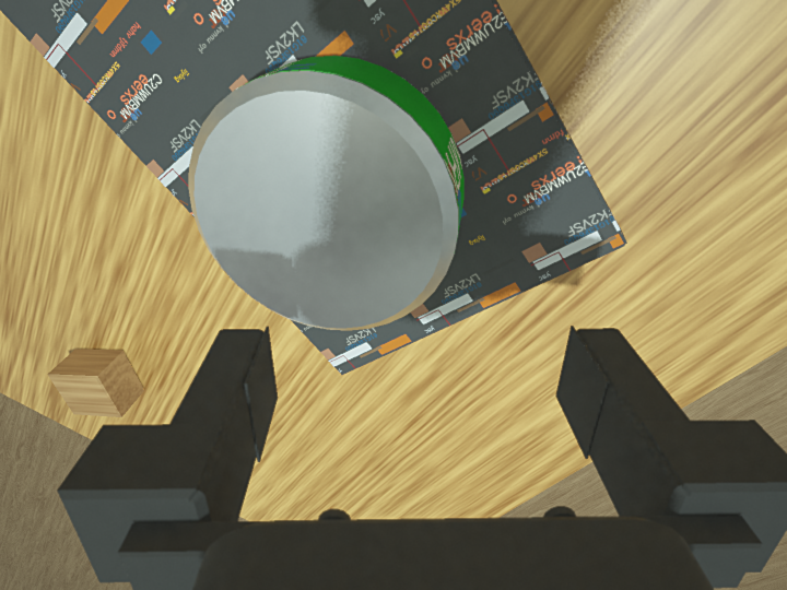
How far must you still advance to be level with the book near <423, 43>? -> 60 millimeters
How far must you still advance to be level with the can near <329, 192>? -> 34 millimeters
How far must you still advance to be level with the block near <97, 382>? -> 95 millimeters
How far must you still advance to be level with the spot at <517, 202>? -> 58 millimeters
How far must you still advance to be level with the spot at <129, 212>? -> 102 millimeters
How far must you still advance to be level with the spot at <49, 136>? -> 105 millimeters
